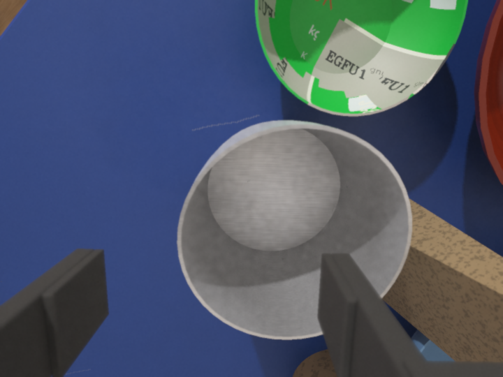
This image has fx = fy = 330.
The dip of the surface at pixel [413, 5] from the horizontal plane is 45°.
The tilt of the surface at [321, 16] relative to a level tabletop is 0°.
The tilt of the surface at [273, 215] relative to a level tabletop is 0°.
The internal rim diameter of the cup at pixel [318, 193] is 3 in.
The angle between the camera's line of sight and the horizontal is 72°.
